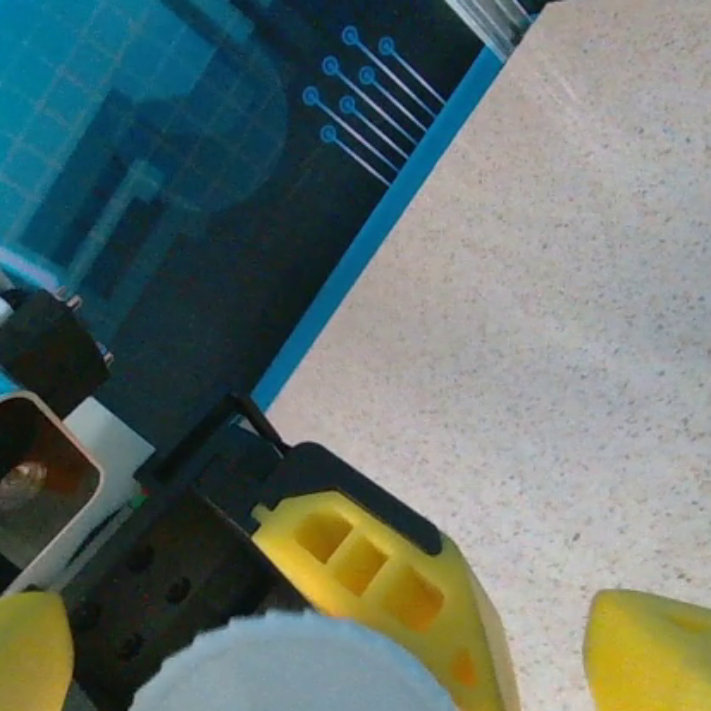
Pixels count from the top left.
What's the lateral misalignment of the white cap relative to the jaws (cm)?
left by 0.2 centimetres
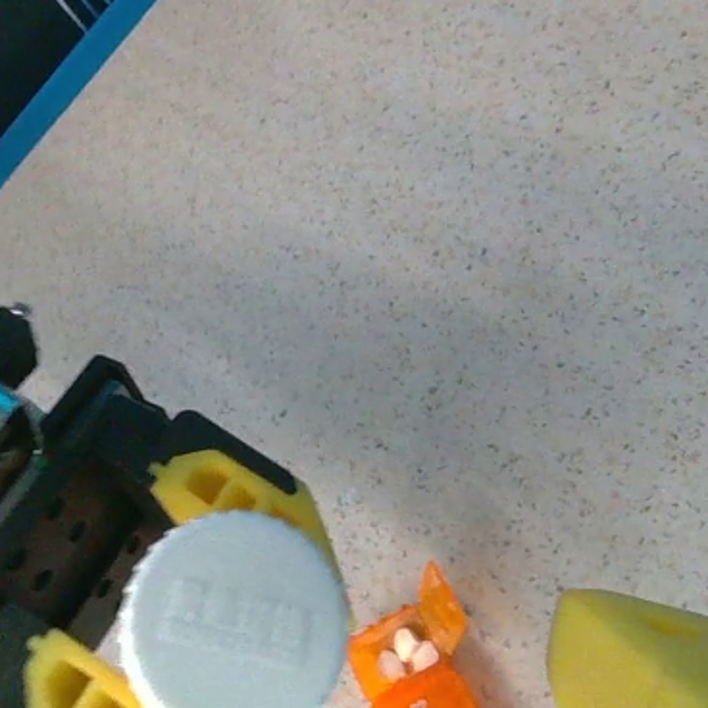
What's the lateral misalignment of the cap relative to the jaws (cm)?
left by 0.3 centimetres
